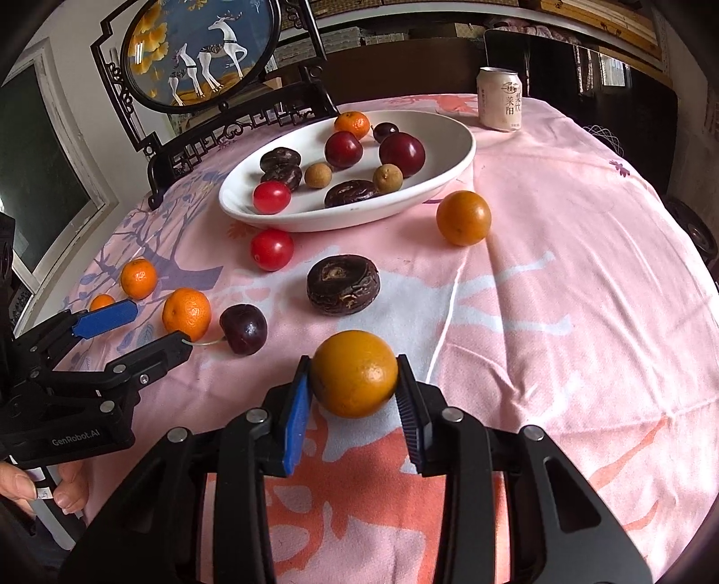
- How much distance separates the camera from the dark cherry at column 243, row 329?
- 14.3 centimeters
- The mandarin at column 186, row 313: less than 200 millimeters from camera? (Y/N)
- Y
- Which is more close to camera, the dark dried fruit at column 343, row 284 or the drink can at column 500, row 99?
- The dark dried fruit
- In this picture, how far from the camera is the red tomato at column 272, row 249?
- 18.3 centimeters
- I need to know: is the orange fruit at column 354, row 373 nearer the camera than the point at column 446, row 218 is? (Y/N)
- Y
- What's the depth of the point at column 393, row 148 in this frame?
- 20.6 centimeters
